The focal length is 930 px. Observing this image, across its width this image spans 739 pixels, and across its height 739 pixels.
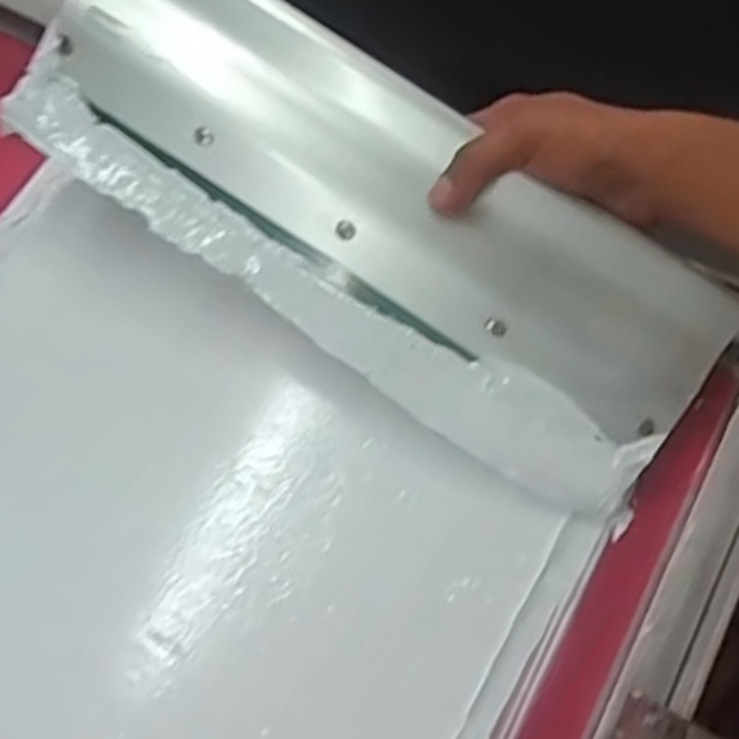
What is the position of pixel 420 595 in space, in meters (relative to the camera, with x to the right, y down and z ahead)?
(0.028, 0.124, 0.515)

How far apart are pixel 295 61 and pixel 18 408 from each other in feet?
0.86

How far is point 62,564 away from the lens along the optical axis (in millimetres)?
534

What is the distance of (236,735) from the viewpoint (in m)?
0.50

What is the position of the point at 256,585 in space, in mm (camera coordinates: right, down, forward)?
(-61, 118, 516)

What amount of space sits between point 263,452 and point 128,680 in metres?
0.14

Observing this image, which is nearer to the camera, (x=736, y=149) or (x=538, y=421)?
(x=736, y=149)

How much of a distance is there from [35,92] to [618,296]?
343mm

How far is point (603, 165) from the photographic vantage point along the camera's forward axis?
0.47 meters

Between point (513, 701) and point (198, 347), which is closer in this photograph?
point (513, 701)

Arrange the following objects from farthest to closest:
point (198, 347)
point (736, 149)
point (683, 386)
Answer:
point (198, 347) > point (683, 386) > point (736, 149)

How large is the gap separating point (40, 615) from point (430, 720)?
0.22 m

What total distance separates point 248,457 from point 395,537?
9.7 cm

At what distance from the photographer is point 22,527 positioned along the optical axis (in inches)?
21.39

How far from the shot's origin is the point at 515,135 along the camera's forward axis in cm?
46.7

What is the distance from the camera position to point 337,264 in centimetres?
51.7

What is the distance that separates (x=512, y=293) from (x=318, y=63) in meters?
0.16

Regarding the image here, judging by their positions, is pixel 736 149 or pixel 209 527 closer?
pixel 736 149

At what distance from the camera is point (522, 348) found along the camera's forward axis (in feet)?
1.65

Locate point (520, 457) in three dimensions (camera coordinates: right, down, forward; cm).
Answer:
(8.3, 4.8, 50.8)

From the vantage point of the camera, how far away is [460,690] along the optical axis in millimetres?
496

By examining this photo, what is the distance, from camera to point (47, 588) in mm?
529

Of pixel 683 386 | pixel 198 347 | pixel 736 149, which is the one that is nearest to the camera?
pixel 736 149
